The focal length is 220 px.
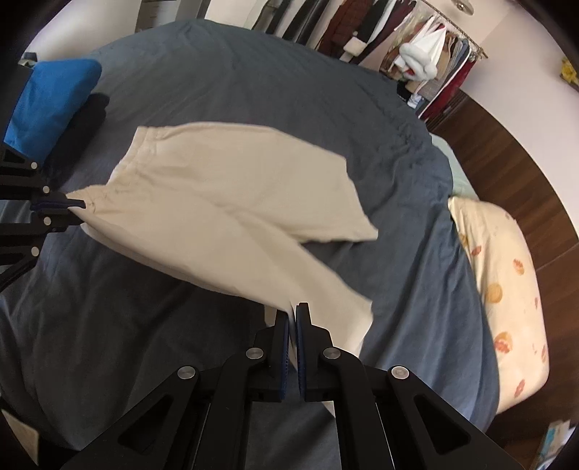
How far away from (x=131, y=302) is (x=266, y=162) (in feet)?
0.831

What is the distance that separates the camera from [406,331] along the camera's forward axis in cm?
27.3

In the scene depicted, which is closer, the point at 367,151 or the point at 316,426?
the point at 316,426

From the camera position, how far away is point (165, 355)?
0.165 meters

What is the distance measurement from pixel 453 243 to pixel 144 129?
2.194 feet

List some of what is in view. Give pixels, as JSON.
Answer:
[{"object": "cream pillow", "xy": [506, 297]}, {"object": "rack", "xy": [415, 51]}, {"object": "dark wooden headboard", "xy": [506, 163]}]

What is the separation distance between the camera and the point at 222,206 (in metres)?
0.246

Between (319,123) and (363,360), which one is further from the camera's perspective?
(319,123)

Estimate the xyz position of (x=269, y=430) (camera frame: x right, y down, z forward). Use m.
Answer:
(-0.021, 0.171, 0.158)

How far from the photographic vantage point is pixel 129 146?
24.1 cm

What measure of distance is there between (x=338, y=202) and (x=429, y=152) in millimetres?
547

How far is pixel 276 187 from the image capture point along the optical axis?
0.295 m

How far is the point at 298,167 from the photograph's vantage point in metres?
0.333

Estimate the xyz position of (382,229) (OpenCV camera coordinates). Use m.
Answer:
(0.163, -0.034, 0.378)

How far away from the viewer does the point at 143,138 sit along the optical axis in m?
0.244

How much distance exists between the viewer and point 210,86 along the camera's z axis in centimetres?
38.3

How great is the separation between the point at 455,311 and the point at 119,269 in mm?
524

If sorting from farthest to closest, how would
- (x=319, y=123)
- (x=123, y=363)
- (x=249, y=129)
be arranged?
(x=319, y=123), (x=249, y=129), (x=123, y=363)
